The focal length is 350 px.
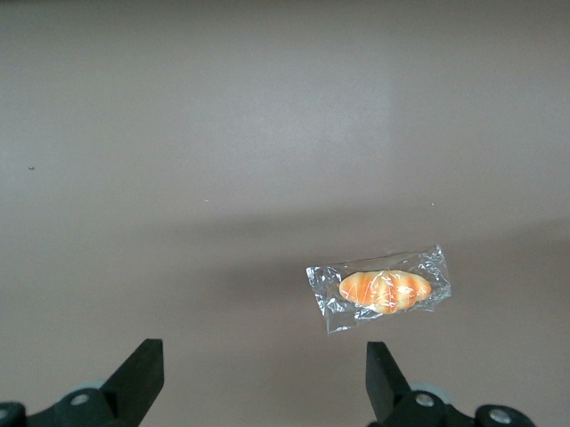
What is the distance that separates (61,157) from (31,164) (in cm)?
4.5

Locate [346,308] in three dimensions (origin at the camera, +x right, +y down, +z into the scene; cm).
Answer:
(8.7, 13.4, 51.4)

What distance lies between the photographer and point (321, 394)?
552mm

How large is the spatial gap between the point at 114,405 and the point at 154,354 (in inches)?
1.12

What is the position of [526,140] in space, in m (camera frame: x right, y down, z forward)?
(0.341, -0.111, 0.489)

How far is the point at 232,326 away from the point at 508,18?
0.587m

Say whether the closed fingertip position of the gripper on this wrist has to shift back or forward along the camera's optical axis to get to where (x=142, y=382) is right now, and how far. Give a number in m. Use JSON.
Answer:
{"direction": "back", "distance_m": 0.036}

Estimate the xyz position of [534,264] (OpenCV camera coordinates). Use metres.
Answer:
(0.374, 0.070, 0.519)

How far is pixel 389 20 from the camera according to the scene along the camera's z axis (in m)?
0.465

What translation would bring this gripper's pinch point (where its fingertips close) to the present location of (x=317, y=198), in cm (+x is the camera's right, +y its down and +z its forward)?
(5.6, -8.1, 34.1)

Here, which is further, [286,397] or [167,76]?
[286,397]

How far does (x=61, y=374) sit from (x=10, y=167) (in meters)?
0.330

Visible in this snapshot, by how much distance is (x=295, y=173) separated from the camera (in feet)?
1.636

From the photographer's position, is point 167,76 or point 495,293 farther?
point 495,293

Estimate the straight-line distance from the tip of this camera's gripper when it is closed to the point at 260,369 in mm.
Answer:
427

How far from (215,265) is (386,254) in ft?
0.847

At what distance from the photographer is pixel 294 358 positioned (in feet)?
1.779

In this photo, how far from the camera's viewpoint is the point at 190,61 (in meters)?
0.475

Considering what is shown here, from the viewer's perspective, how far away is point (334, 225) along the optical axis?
0.510 m

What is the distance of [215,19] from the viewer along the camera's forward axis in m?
0.465

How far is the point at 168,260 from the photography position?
0.519 m

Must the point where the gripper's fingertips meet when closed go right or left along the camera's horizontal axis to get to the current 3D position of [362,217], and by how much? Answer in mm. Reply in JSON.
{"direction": "right", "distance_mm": 123}

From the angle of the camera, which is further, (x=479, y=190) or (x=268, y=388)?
(x=268, y=388)

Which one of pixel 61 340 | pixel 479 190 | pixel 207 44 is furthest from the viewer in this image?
pixel 61 340

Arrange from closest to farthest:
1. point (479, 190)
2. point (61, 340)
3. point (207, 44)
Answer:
point (207, 44) → point (479, 190) → point (61, 340)

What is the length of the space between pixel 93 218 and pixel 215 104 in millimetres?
248

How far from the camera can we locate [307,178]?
500mm
